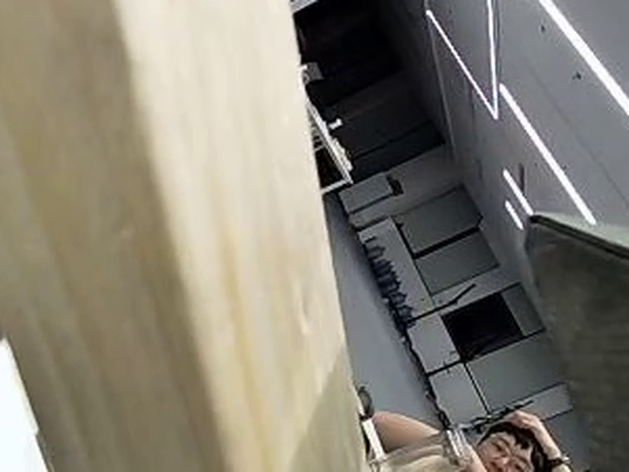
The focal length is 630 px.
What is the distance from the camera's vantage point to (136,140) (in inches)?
2.19

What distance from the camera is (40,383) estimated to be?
0.055 metres

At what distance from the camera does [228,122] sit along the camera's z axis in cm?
6.9

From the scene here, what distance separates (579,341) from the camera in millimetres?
84

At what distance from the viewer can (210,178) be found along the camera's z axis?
63 millimetres

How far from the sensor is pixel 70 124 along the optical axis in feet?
0.181

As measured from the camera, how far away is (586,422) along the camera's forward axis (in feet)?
0.274

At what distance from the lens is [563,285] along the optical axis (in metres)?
0.087

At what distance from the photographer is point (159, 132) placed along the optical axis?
2.23 inches
